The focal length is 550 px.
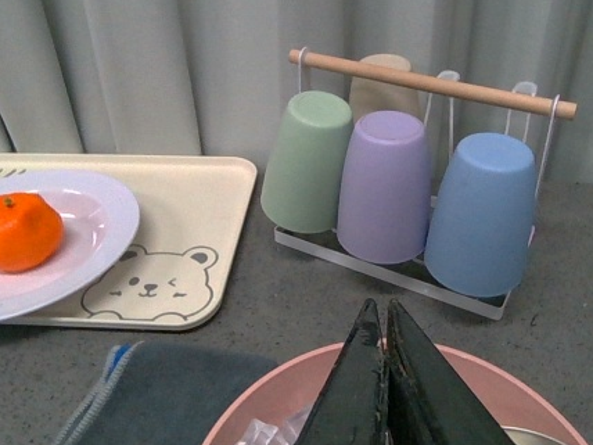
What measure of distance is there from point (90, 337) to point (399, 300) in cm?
26.4

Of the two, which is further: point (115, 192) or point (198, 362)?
point (115, 192)

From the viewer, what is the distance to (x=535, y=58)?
559 millimetres

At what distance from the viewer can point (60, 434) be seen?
39.1 cm

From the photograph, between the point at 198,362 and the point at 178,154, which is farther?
the point at 178,154

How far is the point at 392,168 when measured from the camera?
400 mm

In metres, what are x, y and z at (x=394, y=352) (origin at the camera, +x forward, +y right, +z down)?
(0.085, 0.015, 0.020)

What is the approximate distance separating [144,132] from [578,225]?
498 millimetres

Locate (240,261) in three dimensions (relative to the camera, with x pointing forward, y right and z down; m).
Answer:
(0.541, -0.054, 0.037)

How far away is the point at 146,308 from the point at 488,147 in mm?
314

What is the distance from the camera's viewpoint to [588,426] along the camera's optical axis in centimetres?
38.1

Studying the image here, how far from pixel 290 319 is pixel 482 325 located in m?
0.162

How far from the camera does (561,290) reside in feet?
1.603

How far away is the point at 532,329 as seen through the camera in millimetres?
454

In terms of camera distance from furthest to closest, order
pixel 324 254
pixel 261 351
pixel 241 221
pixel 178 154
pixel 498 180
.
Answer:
pixel 178 154 > pixel 241 221 > pixel 324 254 > pixel 261 351 > pixel 498 180

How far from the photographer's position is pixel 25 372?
443 mm

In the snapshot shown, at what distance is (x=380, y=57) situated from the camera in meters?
0.535

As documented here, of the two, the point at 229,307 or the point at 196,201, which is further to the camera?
the point at 196,201

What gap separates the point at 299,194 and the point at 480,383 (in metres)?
0.217

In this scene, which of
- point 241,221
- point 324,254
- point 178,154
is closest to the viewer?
point 324,254

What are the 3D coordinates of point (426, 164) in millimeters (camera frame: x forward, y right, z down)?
(408, 97, -44)

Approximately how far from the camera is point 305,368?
1.023ft

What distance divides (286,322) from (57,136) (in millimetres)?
394
